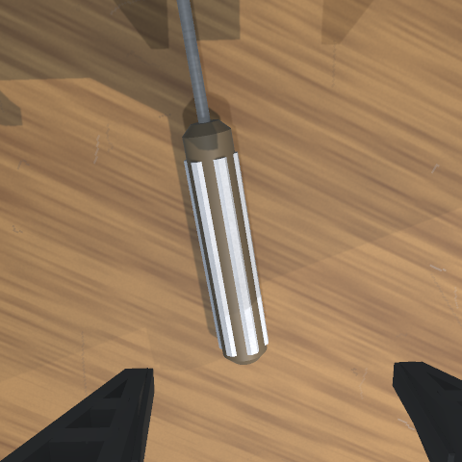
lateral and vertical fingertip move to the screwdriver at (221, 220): 7 mm left, then 7 mm up
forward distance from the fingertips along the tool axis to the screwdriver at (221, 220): 71 mm
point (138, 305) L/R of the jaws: left
